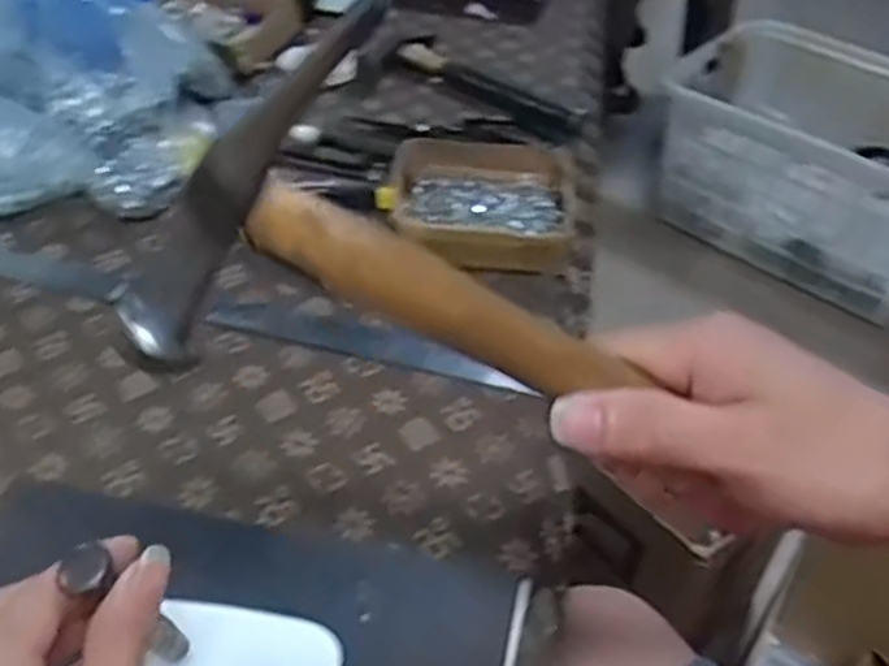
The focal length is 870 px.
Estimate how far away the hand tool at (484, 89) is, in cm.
85.4
